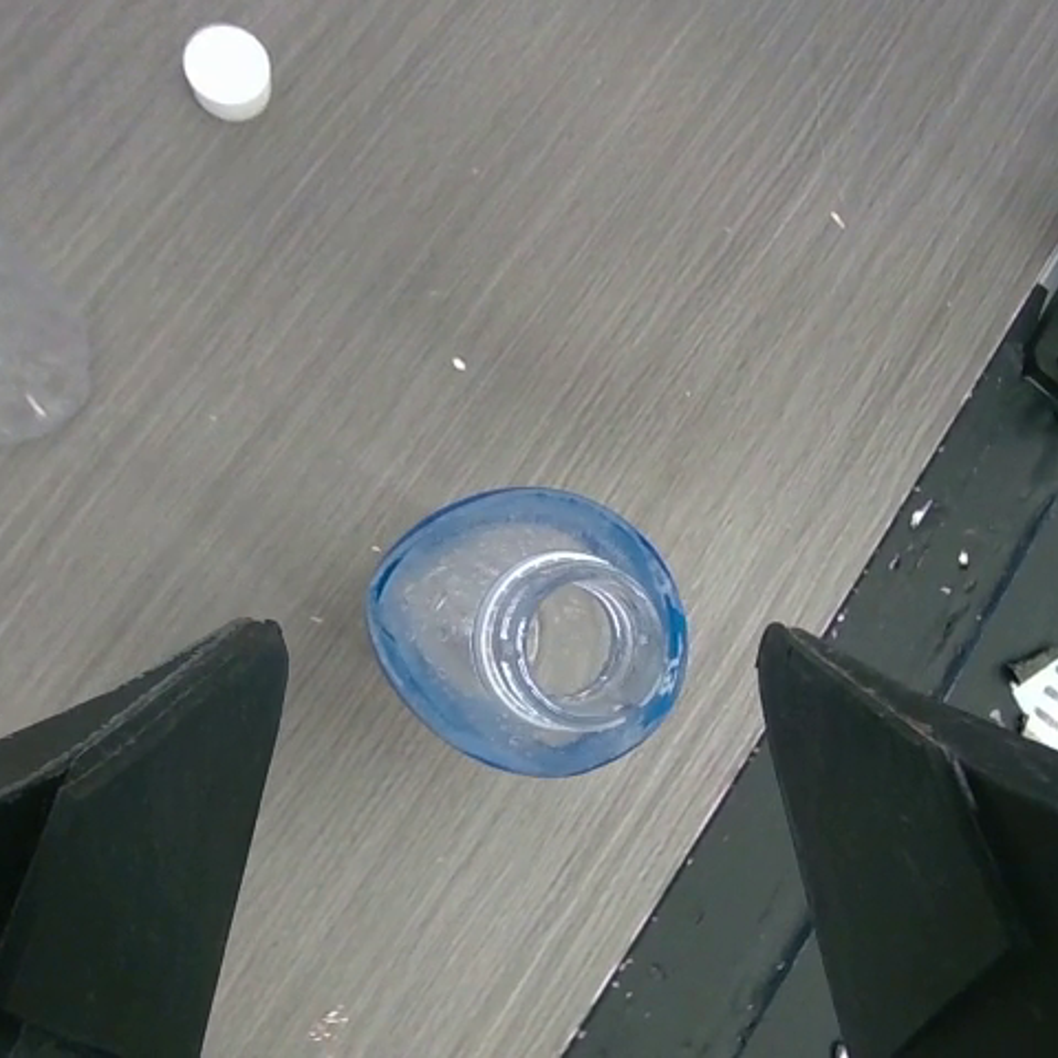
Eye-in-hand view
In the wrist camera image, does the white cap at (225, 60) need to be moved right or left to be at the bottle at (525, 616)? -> right
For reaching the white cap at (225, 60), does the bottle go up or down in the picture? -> up
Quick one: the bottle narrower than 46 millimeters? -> no
